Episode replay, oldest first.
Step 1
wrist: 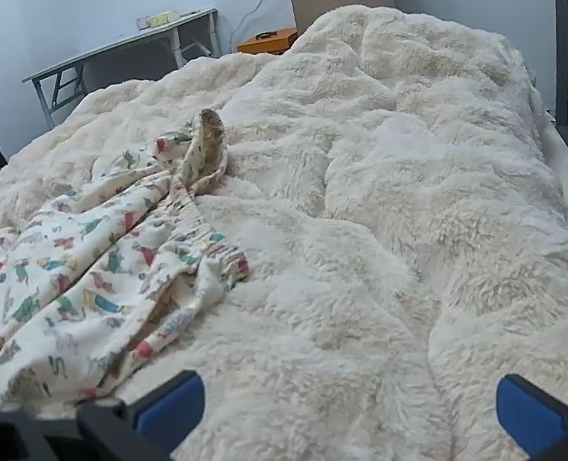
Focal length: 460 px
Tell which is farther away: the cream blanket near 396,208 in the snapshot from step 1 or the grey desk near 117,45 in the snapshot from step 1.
The grey desk.
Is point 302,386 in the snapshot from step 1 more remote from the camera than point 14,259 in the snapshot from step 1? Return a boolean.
False
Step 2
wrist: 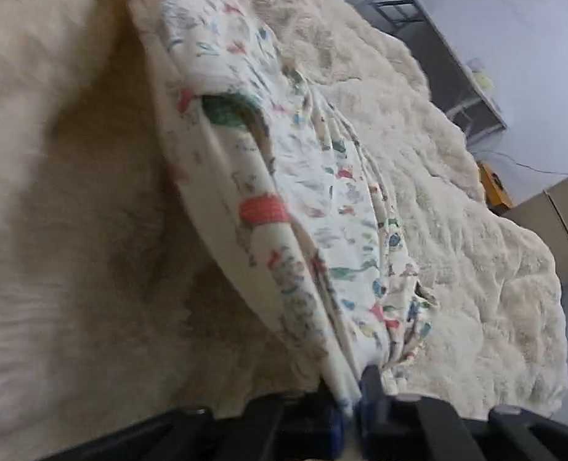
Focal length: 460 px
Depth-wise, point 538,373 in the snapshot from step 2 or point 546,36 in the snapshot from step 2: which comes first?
Point 538,373 in the snapshot from step 2.
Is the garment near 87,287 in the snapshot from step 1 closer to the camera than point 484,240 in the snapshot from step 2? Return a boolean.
True
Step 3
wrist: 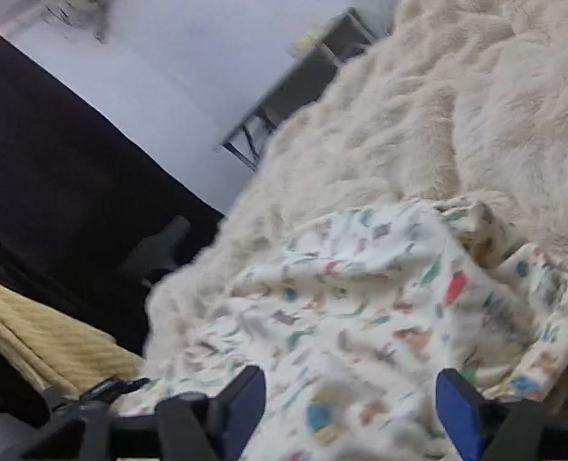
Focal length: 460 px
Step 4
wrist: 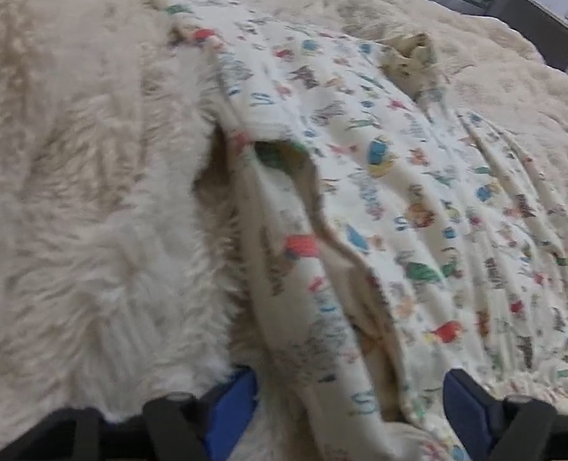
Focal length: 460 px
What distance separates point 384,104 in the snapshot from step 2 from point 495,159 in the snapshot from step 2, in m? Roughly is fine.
1.27 m.
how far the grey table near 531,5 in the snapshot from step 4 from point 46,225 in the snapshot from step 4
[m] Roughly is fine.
2.34 m.
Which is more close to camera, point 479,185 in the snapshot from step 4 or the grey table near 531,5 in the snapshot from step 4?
Point 479,185 in the snapshot from step 4.
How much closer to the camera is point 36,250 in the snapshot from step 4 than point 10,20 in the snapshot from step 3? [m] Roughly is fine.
2.35 m.
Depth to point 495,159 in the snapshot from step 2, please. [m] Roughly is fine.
2.08 m.
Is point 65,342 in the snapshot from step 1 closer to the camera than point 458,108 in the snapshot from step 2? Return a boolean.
True
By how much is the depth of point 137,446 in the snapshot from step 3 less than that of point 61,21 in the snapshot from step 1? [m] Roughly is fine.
2.12 m.
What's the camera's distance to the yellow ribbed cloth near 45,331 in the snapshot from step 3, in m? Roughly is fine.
1.47 m.
